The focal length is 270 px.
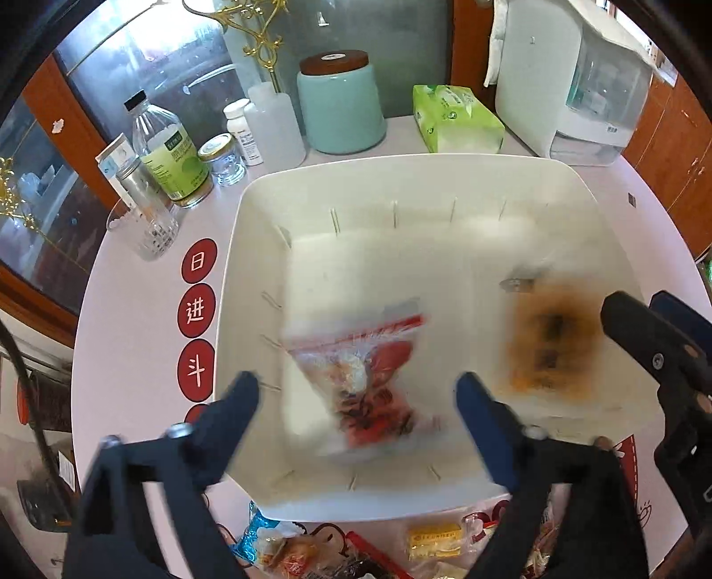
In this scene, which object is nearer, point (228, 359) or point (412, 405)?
point (228, 359)

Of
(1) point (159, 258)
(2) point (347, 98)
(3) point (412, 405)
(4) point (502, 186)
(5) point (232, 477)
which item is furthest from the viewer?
(1) point (159, 258)

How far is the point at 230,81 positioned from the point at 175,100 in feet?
0.30

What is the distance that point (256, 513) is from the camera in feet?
0.51

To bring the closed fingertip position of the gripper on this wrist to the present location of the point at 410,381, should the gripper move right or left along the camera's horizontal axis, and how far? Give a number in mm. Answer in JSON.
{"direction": "right", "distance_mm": 44}

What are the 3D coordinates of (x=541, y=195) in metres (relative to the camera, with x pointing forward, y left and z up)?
(0.224, -0.198, 0.112)

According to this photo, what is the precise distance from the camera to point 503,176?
0.21 meters

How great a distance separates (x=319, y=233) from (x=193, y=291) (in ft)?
0.52

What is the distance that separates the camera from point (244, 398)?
0.09m

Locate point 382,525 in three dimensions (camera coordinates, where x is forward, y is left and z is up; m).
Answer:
(0.162, -0.022, -0.176)

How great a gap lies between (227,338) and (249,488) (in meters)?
0.10

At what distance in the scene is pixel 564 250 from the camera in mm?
222

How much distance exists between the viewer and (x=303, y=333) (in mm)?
235

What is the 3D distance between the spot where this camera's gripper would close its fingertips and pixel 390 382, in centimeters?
8.8

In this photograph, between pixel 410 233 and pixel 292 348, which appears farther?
pixel 410 233

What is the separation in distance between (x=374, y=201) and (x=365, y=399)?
172 millimetres

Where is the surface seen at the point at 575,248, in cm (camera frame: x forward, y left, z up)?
(20.4, -22.1, 5.4)

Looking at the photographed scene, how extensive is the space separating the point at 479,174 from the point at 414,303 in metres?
0.13

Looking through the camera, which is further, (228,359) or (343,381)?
(343,381)

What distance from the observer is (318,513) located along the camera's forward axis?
10.7cm

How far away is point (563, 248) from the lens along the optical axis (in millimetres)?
223

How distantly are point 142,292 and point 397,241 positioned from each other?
0.33m

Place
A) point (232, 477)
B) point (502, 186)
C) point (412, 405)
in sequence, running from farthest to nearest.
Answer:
point (502, 186) > point (412, 405) > point (232, 477)

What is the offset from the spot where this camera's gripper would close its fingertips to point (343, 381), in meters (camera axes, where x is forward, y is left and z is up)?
(0.083, 0.009, -0.029)

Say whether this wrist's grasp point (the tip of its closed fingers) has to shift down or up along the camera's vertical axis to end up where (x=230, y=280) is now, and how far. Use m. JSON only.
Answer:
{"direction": "up", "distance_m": 0.049}

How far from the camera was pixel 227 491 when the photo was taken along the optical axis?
182 mm

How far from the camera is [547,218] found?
24.0 cm
